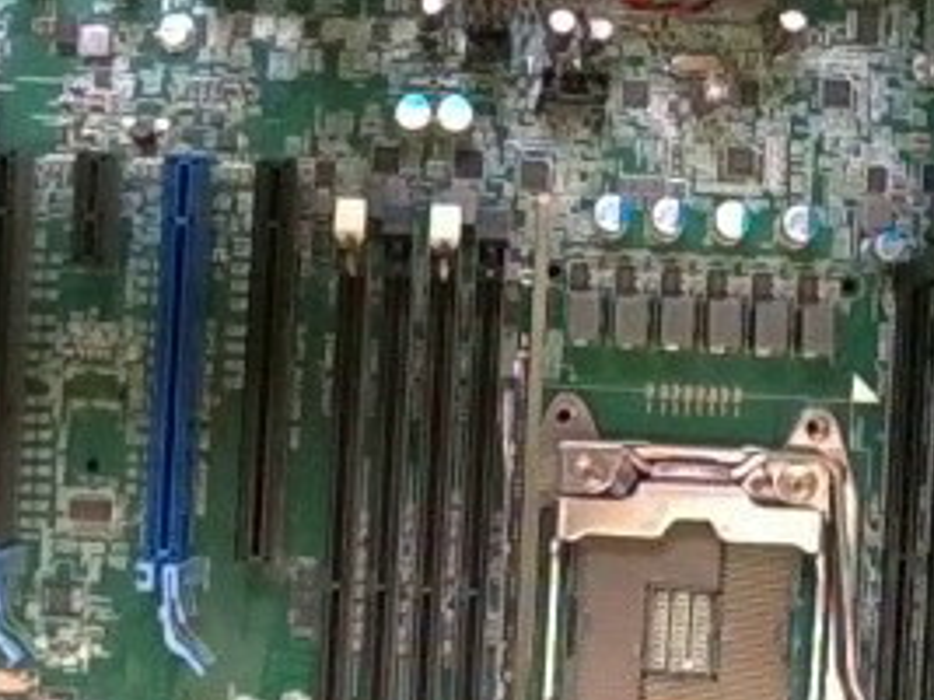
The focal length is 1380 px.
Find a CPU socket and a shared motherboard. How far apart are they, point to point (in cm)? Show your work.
CPU socket: at (697, 568), depth ≈ 30.6 cm
Shared motherboard: at (278, 425), depth ≈ 30.5 cm
Difference in the image plane ≈ 9.8 cm
Depth difference = 30.6 - 30.5 = 0.1 cm
Total distance = √(difference in the image plane² + depth difference²) = √(9.8² + 0.1²) = 9.8 cm
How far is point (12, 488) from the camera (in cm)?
31.2
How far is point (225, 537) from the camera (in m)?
0.313
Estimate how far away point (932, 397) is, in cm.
30.6
